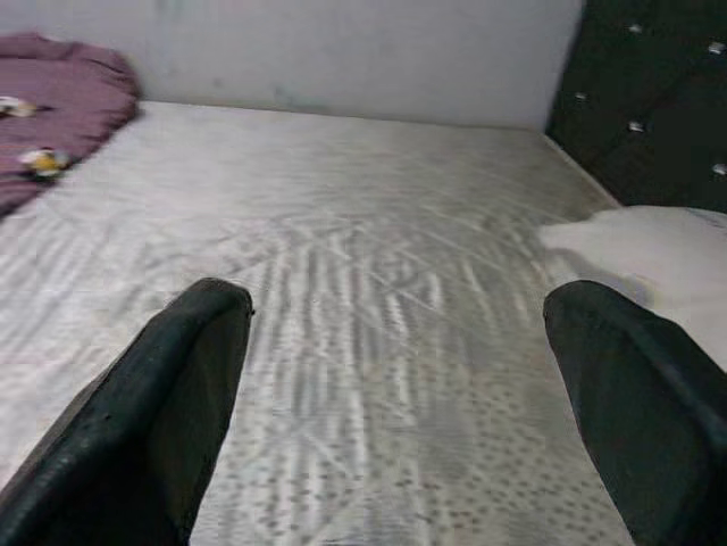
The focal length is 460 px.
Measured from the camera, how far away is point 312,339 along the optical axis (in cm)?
62.1

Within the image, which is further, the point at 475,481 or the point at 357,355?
the point at 357,355

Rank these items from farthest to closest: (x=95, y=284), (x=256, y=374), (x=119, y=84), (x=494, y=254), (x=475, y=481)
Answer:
1. (x=119, y=84)
2. (x=494, y=254)
3. (x=95, y=284)
4. (x=256, y=374)
5. (x=475, y=481)

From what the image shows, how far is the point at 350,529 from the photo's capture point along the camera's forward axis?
0.43m

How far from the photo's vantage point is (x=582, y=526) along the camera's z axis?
0.45 meters

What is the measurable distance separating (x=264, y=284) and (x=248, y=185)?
0.34m

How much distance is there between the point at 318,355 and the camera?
23.56 inches

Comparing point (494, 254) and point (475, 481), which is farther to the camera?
point (494, 254)

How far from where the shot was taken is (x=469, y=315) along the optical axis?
69.3 cm

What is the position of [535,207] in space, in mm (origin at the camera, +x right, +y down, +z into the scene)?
(374, -133, 1011)

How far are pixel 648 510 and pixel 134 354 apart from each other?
0.08m

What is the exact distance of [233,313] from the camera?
9.0 cm

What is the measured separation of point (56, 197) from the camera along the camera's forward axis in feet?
2.84

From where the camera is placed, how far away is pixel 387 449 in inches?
19.58

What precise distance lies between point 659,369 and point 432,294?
2.171ft

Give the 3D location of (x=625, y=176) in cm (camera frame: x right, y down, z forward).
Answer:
(59.5, -20.8, 105.2)

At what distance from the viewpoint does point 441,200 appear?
993mm

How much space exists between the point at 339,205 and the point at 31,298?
53.1cm

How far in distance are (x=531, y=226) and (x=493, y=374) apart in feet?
1.43

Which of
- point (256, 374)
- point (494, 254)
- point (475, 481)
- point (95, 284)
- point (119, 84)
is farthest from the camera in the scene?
point (119, 84)

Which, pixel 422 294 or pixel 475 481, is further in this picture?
pixel 422 294

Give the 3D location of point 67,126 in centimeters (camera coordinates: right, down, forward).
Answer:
(-67.6, -32.2, 105.4)

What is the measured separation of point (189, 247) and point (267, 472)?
435 mm
